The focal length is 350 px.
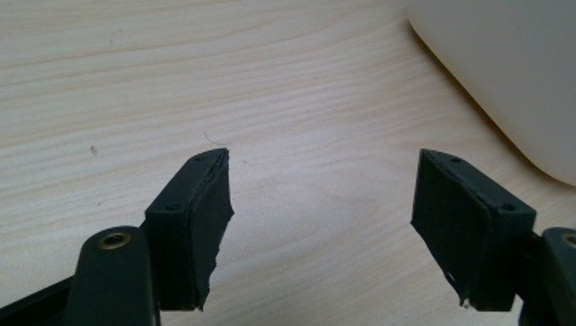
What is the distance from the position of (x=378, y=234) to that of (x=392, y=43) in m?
0.14

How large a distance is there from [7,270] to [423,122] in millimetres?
200

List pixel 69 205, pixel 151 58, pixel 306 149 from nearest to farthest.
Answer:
1. pixel 69 205
2. pixel 306 149
3. pixel 151 58

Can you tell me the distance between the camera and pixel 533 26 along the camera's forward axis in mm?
150

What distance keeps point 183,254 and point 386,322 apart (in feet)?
0.33

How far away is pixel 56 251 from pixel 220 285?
64 mm

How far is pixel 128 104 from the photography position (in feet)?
0.58

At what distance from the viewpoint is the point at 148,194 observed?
152mm

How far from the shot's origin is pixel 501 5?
162 millimetres

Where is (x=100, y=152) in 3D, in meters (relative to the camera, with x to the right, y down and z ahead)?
(-0.087, -0.005, 0.161)

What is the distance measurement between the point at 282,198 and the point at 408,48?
0.467 feet

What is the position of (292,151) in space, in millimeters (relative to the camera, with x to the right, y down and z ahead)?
(2, -6, 173)

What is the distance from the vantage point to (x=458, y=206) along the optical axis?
7.0 cm

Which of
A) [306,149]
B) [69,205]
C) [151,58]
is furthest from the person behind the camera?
[151,58]

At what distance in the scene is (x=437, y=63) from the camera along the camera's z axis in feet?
0.73

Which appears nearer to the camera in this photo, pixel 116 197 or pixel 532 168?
pixel 116 197

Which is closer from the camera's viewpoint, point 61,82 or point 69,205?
point 69,205

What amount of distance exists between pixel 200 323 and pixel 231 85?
12.1cm

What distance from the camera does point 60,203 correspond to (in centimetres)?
14.6

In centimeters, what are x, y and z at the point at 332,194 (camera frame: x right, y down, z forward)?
(2.1, 1.5, 16.2)

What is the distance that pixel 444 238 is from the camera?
0.248 feet

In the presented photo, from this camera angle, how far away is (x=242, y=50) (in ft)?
0.69
